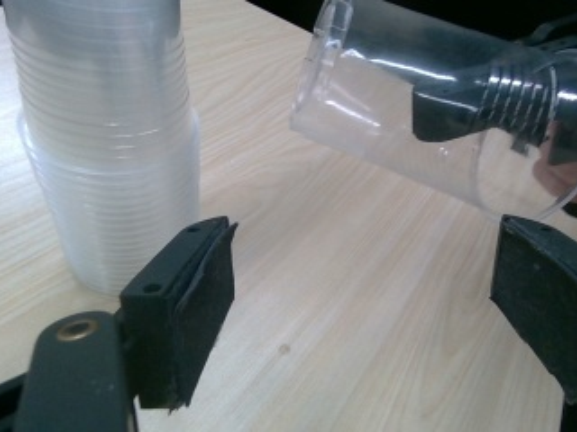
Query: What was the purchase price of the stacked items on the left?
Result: The photo cannot tell.
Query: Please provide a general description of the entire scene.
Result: A stack of translucent plastic cups stands on a light, wood-grained surface at the left. At the upper right, a clear cup is tilted on its side and appears to be held by a dark gripper-like device. Two dark gripper fingers are visible in the foreground, one on each side.
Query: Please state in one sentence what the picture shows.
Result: The picture shows a stack of translucent plastic cups and a tilted clear cup above a light wood-grained surface, with dark gripper fingers in the foreground.
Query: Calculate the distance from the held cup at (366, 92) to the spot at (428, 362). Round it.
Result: roughly 17cm
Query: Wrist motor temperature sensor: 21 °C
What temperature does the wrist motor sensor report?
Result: 21 °C
